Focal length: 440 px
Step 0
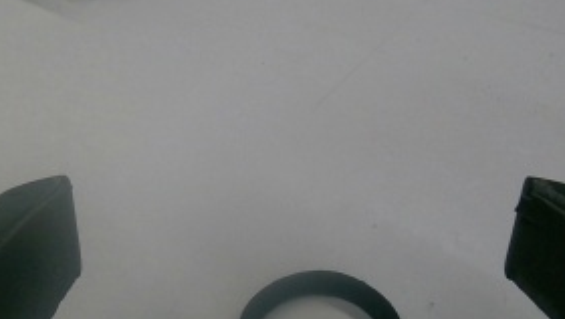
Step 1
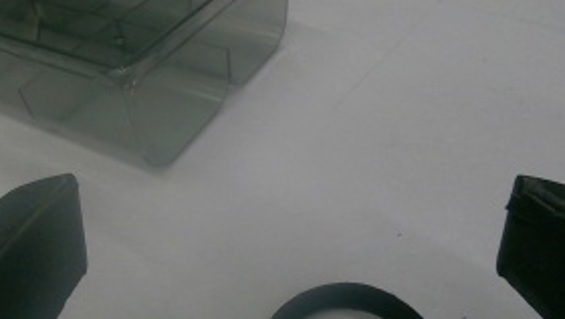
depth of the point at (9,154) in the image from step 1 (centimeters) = 18
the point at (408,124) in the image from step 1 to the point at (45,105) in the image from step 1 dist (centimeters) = 15
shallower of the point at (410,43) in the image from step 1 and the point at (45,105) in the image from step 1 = point at (45,105) in the image from step 1
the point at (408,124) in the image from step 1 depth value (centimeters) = 19
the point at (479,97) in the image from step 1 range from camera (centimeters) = 21
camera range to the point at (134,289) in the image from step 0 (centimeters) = 14
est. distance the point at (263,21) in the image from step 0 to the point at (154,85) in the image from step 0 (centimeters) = 8
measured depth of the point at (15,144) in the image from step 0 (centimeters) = 19
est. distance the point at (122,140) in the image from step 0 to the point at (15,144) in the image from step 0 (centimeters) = 5
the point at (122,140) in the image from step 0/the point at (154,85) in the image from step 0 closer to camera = point at (122,140) in the image from step 0
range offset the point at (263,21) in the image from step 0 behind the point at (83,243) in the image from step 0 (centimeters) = 12
